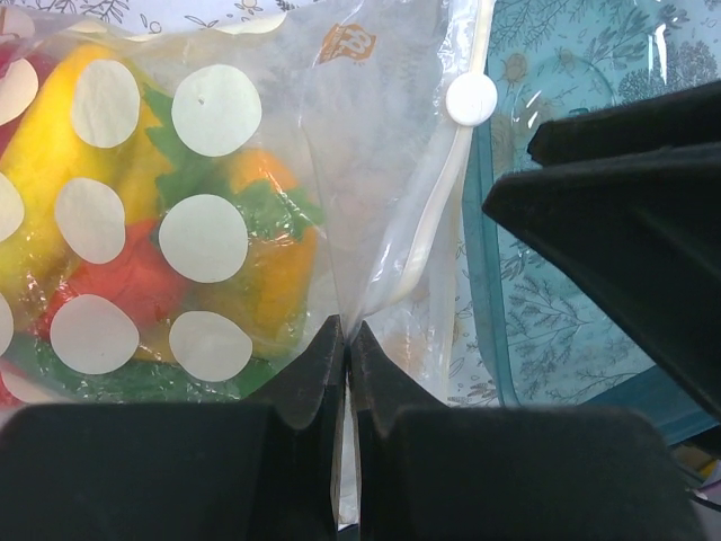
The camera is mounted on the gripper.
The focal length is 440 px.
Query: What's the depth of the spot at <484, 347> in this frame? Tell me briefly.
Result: 328 millimetres or so.
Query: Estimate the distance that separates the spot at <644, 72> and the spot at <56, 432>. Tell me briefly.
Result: Around 437 millimetres, point to point.
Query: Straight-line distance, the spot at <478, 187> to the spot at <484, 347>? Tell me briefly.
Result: 117 millimetres
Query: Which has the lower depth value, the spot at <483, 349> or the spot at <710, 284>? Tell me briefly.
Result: Going with the spot at <710, 284>.
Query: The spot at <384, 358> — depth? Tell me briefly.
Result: Looks like 104 millimetres.
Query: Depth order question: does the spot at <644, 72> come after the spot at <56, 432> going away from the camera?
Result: yep
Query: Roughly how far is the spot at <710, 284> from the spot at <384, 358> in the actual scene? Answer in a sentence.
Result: I'd say 73 millimetres.
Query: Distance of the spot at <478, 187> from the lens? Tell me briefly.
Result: About 305 millimetres from the camera.
